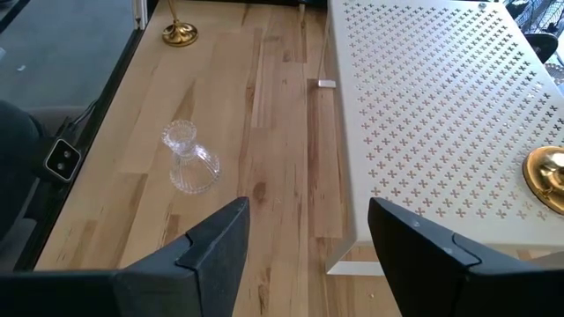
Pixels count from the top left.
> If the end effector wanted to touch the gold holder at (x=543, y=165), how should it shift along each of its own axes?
20.4 cm right, 3.4 cm down, 12.4 cm forward
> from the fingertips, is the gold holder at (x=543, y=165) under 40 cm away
yes
